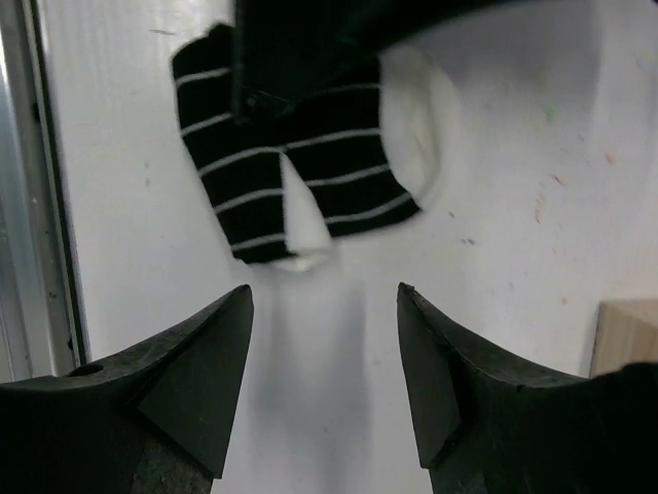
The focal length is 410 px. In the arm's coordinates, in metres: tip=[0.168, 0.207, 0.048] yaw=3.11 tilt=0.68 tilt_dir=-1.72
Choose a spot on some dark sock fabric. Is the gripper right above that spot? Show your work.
Dark sock fabric: at (330, 138)
Going straight down, the gripper lands at: (317, 266)
Error right in the image ≈ 0.004 m
Error up in the image ≈ 0.058 m
Image right, in the arm's axes = (cos(yaw), sin(yaw)) = (cos(3.11), sin(3.11)) = (-1.000, 0.032)
Image up, in the arm's axes = (-sin(yaw), cos(yaw)) = (-0.032, -1.000)
Move = error right × image right + error up × image up = 0.004 × (-1.000, 0.032) + 0.058 × (-0.032, -1.000) = (-0.006, -0.058) m
Goal = tip + move = (0.168, 0.207) + (-0.006, -0.058) = (0.162, 0.149) m
Length of the move = √((-0.006)² + (-0.058)²) = 0.058 m
Lined up (within 0.02 m)? 0.058 ≥ 0.02, so no
